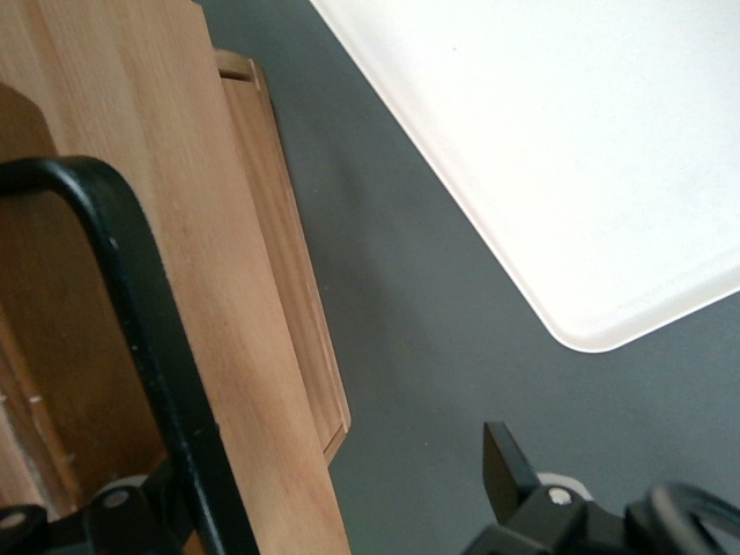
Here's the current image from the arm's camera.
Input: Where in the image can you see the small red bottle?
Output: I can't answer that: there isn't a small red bottle in the photo.
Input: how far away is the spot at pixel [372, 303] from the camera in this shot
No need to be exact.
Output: ~40 centimeters.
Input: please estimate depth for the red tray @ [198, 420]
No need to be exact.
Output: I don't see the red tray anywhere in the frame.
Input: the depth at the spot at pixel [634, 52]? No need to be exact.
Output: ~28 centimeters.
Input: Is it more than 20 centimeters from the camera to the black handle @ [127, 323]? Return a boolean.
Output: False
